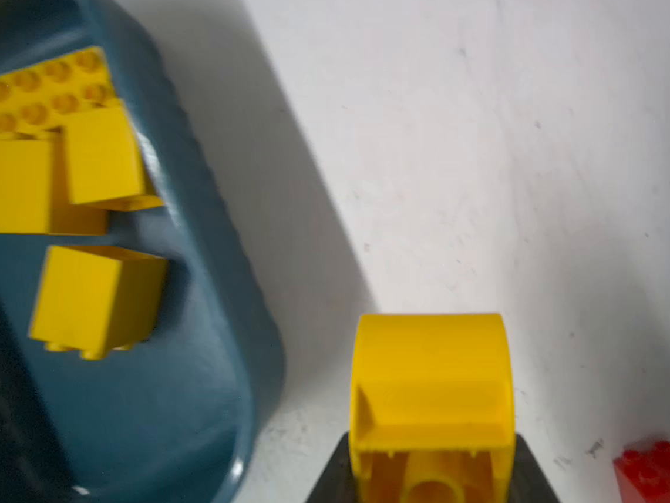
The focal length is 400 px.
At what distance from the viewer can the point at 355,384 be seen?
0.077 metres

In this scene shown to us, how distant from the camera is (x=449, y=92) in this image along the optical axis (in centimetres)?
19.3

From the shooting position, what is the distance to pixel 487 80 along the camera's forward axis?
188mm

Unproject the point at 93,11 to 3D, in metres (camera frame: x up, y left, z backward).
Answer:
(0.082, 0.084, -0.162)

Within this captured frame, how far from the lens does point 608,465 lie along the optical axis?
0.176m

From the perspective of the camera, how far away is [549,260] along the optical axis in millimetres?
182

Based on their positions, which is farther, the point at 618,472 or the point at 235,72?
the point at 235,72

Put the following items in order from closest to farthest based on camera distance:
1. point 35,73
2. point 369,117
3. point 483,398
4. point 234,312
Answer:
point 483,398, point 234,312, point 369,117, point 35,73

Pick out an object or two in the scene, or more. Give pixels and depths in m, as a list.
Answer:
- yellow brick [433,367]: 0.072 m

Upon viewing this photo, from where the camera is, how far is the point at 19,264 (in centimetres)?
24.8

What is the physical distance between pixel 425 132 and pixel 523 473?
6.32 inches

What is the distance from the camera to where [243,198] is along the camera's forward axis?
0.724 ft

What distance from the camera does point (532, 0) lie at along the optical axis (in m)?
0.182

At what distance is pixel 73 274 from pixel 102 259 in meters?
0.014

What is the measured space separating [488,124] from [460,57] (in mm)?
36

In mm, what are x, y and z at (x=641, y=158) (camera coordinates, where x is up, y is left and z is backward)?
(44, -155, -170)

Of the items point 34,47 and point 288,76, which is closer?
point 288,76

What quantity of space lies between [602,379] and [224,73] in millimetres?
245
